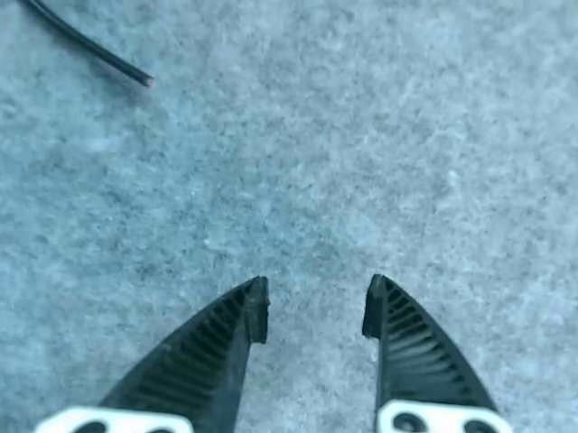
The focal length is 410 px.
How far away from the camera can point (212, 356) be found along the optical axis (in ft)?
0.303

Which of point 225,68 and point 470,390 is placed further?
point 225,68

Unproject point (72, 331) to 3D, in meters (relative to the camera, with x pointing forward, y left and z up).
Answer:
(0.129, 0.071, -0.036)

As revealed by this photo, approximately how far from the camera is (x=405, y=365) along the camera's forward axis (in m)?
0.089

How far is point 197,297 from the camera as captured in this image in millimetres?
131

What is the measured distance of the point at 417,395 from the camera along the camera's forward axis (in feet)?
0.265

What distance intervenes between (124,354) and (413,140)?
0.380 feet

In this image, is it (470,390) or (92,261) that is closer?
(470,390)

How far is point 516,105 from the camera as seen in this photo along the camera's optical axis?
0.136m

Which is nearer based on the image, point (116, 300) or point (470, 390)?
point (470, 390)

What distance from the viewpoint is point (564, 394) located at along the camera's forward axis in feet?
0.467

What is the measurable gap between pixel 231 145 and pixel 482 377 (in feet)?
0.378

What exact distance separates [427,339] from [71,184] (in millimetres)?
112

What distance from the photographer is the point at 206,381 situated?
0.281 feet

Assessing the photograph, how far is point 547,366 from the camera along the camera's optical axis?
0.142m

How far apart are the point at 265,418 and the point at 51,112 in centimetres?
11.9

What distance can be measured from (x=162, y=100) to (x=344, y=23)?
63 millimetres

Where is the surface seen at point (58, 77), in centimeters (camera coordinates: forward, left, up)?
(12.6, 7.4, 4.3)

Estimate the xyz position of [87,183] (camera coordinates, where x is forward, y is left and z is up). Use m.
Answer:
(0.127, 0.066, 0.010)

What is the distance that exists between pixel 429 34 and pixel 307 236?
7.7cm

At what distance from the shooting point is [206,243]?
130 mm
